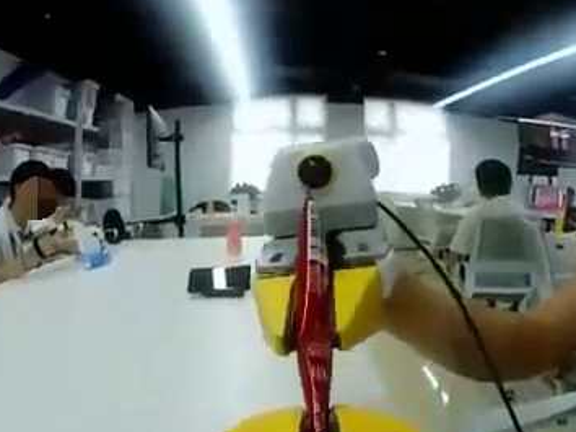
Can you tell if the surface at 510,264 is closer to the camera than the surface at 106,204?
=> Yes.
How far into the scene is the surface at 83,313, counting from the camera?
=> The camera is 0.70 m from the surface at 83,313.
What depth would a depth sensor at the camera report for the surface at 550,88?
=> Maybe 3.62 m.
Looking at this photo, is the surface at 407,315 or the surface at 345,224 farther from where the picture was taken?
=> The surface at 407,315 is the more distant one.
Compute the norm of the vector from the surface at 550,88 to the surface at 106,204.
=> Roughly 6.10 m in a straight line.
